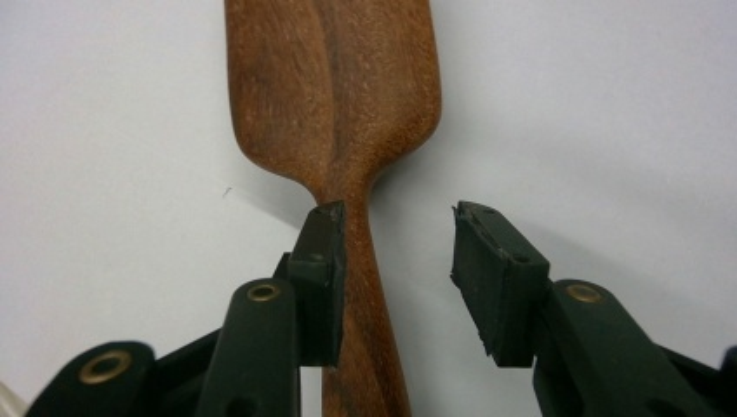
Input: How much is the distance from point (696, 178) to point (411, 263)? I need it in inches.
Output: 4.6
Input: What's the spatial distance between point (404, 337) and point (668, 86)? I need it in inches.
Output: 6.0
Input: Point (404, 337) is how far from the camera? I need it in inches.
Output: 5.8
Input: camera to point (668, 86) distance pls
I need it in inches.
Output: 6.2
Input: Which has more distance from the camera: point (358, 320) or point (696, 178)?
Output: point (696, 178)
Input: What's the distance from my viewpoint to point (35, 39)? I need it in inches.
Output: 8.6
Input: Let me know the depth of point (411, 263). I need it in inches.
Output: 6.0
